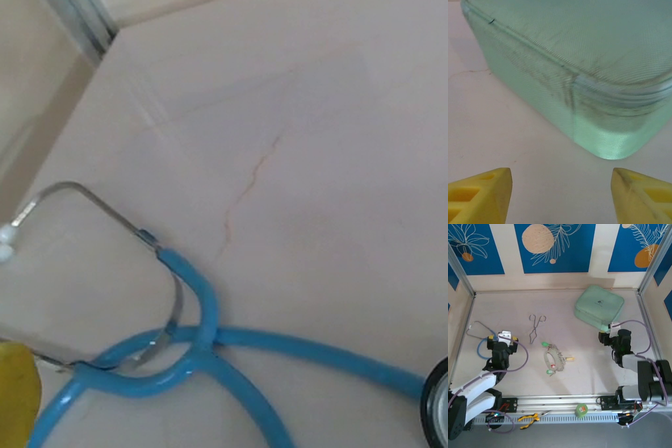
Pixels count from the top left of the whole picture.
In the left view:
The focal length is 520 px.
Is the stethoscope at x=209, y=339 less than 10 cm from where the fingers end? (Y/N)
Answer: N
